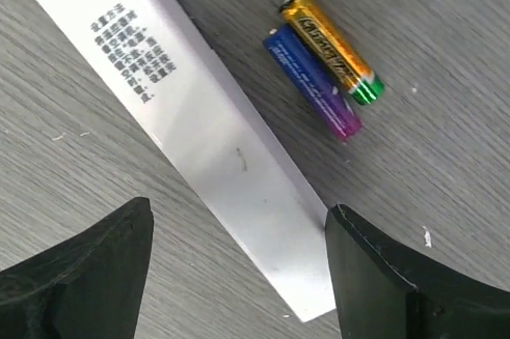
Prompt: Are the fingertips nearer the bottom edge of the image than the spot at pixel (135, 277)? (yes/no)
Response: no

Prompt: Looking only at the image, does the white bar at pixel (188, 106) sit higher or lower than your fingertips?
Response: higher

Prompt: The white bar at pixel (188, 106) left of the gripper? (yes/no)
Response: yes

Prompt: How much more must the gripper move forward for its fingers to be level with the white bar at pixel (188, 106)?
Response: 0.6 in

